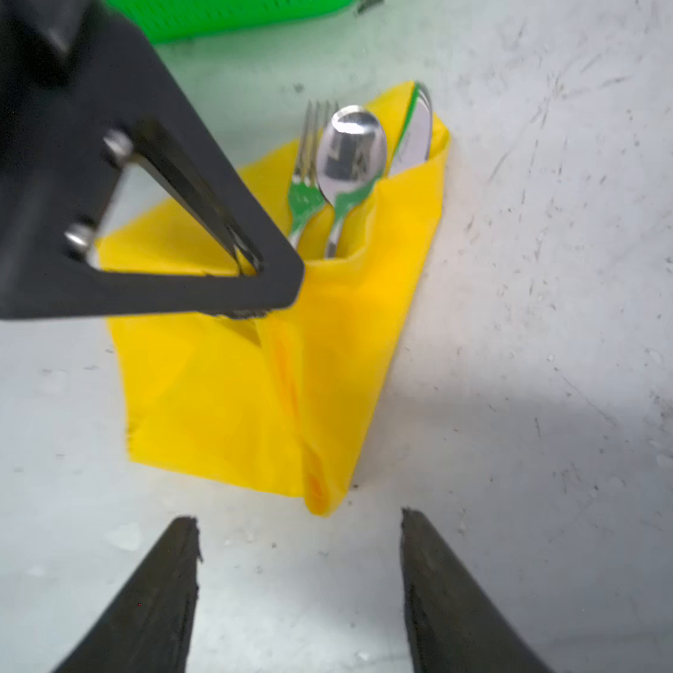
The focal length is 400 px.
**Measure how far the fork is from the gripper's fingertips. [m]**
0.153

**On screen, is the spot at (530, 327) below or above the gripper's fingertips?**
above

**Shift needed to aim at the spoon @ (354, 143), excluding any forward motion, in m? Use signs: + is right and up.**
[+0.032, +0.065]

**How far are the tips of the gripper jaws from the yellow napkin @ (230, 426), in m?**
0.085

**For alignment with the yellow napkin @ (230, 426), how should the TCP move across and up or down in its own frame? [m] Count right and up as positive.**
[-0.025, -0.036]

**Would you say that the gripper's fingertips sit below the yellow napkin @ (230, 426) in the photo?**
yes

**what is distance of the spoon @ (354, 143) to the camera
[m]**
0.192

